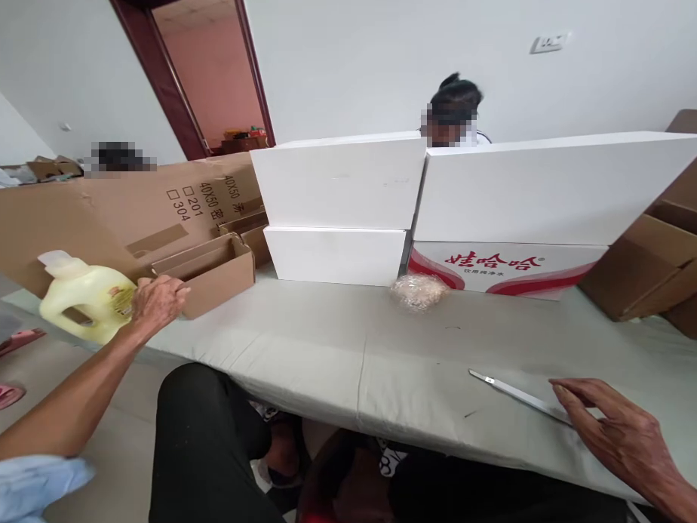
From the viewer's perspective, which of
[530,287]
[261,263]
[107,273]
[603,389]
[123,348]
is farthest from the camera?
[261,263]

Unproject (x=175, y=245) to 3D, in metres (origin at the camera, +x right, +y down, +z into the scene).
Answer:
(-0.489, -0.060, 0.610)

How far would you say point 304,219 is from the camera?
1.862 feet

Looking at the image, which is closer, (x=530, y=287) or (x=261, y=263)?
(x=530, y=287)

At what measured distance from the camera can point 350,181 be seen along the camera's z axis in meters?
0.494

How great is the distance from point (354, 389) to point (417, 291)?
1.001ft

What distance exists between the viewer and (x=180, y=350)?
474 mm

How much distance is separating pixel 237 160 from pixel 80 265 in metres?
0.562

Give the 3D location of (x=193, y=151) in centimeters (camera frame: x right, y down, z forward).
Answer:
(-134.8, -126.9, 190.9)

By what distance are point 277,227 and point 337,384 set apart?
18.44 inches

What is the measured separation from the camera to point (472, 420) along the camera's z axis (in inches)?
15.33

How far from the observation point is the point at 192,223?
641 millimetres

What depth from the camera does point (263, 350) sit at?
48.5cm

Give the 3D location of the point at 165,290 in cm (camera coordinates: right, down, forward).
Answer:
(-32.5, 6.9, 37.8)

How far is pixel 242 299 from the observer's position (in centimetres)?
61.6

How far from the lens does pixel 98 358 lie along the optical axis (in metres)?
0.279

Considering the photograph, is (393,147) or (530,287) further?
(530,287)

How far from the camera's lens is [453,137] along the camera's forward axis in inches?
42.82

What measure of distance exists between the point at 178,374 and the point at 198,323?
0.487ft

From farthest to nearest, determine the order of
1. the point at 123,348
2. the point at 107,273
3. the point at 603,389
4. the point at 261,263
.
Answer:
the point at 261,263 → the point at 107,273 → the point at 603,389 → the point at 123,348

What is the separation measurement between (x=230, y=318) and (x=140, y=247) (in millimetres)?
323

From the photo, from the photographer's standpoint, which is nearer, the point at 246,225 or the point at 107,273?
the point at 107,273

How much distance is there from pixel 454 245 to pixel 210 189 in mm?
695
